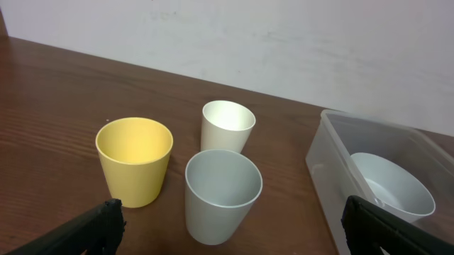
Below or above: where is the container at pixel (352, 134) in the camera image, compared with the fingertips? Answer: Above.
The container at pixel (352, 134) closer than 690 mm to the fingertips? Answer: Yes.
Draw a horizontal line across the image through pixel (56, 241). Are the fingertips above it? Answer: Yes.
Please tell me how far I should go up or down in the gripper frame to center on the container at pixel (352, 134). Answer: Down 105 mm.
